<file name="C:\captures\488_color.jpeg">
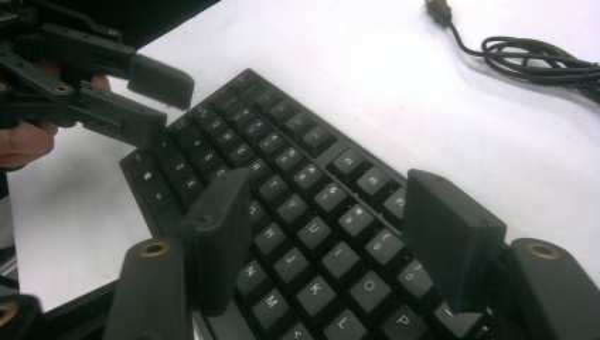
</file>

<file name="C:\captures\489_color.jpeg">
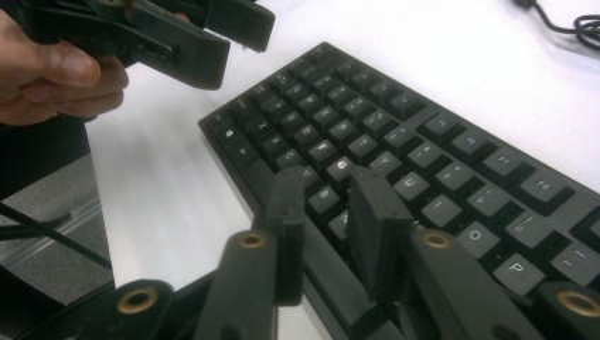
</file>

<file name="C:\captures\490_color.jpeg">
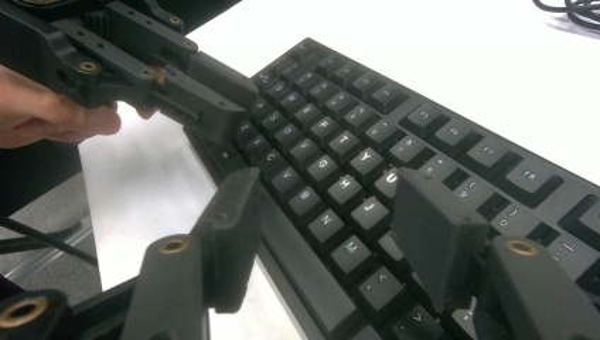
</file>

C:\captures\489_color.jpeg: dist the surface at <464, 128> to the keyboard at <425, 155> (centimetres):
3.0
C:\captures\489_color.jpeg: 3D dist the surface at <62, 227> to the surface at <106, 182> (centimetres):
116.3
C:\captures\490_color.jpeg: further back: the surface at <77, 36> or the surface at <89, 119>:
surface at <89, 119>
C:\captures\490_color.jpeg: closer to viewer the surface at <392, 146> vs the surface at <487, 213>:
surface at <487, 213>
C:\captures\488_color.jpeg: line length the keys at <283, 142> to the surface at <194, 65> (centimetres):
18.3
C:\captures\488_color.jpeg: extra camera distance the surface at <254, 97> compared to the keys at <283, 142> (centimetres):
4.1
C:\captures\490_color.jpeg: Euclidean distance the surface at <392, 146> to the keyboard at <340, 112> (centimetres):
4.1
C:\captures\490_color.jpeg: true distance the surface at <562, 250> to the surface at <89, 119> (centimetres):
23.2
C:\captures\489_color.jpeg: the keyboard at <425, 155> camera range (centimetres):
16.3
